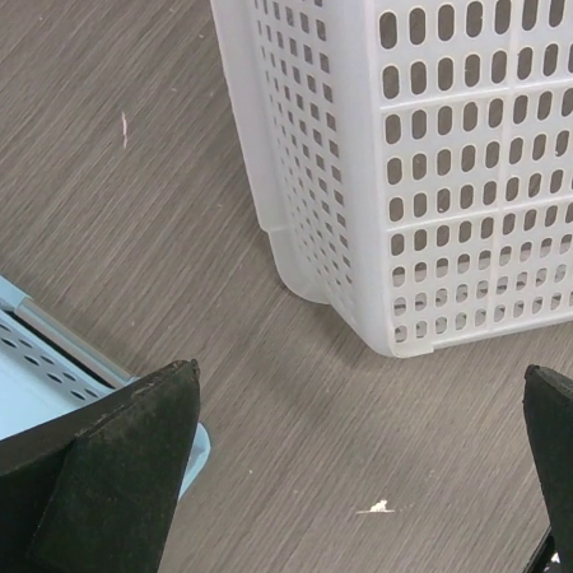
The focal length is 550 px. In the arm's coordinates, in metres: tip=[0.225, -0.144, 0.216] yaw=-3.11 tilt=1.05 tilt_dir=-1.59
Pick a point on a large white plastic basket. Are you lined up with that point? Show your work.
Large white plastic basket: pixel (536, 162)
Going straight down, the gripper lands at: (338, 392)
Error right in the picture: about 0.070 m
Error up in the picture: about 0.083 m
Picture right, in the arm's axes = (cos(yaw), sin(yaw)) = (cos(-3.11), sin(-3.11)) = (-1.000, -0.032)
Picture up, in the arm's axes = (-sin(yaw), cos(yaw)) = (0.032, -1.000)
Move = error right * picture right + error up * picture up = 0.070 * (-1.000, -0.032) + 0.083 * (0.032, -1.000) = (-0.067, -0.085) m
Target = tip + move = (0.225, -0.144) + (-0.067, -0.085) = (0.158, -0.229) m
Distance to move = sqrt((-0.067)^2 + (-0.085)^2) = 0.108 m
Lined up (within 0.02 m)? 0.108 >= 0.02, so no
